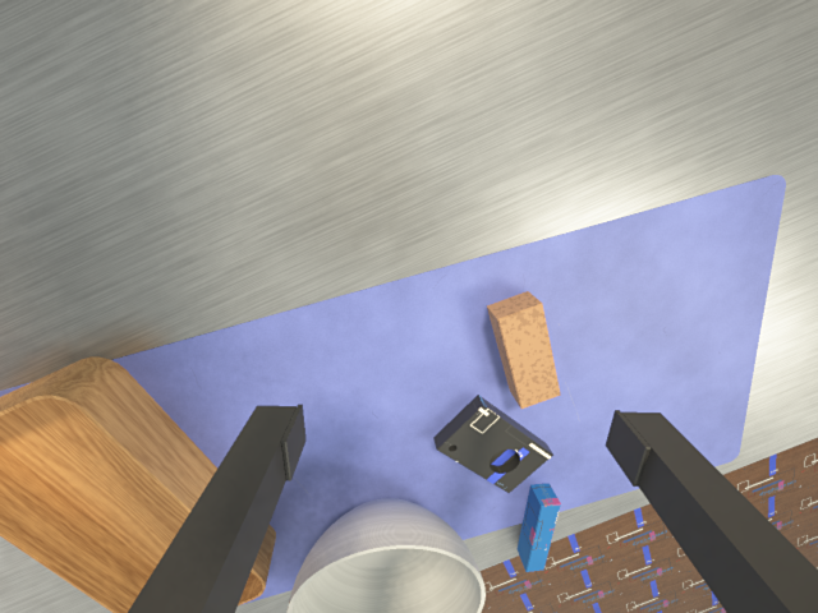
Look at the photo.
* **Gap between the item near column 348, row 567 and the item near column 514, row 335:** 10.1 cm
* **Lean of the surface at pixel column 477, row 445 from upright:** 90°
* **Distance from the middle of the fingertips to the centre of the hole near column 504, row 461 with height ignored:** 15.0 cm
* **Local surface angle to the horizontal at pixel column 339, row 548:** 83°
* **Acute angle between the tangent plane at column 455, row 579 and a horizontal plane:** 65°
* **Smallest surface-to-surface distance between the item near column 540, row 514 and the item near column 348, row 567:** 6.0 cm
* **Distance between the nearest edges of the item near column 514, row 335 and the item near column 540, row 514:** 10.1 cm
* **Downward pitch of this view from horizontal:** 66°
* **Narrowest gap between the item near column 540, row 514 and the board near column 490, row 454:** 2.3 cm
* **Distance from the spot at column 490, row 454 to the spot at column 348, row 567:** 16.3 cm
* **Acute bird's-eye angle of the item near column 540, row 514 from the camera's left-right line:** 89°
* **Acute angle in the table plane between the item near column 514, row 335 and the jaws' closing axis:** 70°
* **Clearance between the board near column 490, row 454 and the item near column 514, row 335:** 1.6 cm
